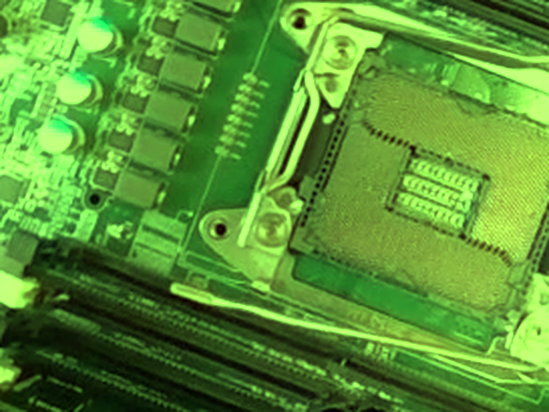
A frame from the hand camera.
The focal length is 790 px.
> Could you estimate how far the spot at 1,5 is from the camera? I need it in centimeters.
Approx. 20.1 cm.
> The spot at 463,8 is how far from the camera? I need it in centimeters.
Approx. 19.2 cm.
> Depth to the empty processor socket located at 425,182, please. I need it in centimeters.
Approx. 19.5 cm.
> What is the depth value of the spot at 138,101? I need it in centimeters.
Approx. 19.9 cm.
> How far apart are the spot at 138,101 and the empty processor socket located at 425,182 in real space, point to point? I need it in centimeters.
Approx. 7.4 cm.
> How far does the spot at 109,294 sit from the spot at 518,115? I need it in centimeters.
Approx. 10.9 cm.
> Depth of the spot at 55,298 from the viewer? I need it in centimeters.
Approx. 19.3 cm.
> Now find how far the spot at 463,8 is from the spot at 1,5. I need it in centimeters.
Approx. 11.6 cm.
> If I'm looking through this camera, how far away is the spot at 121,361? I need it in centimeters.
Approx. 19.5 cm.
